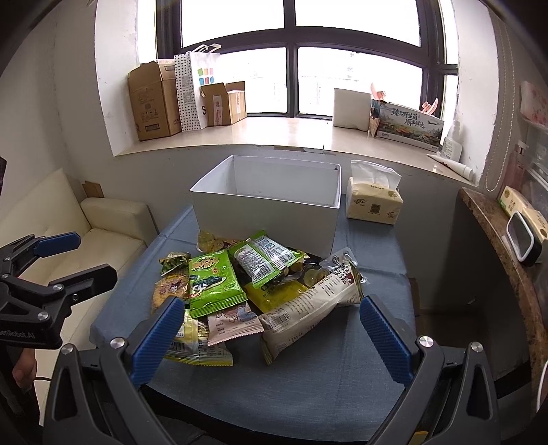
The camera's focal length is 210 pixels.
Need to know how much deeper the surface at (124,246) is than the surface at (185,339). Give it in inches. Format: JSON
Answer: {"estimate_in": 24.1}
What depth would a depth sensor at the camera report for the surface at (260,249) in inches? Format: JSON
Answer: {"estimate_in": 12.9}
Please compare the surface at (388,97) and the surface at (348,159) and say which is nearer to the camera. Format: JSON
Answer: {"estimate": "surface at (348,159)"}
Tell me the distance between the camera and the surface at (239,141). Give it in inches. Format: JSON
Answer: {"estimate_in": 24.2}
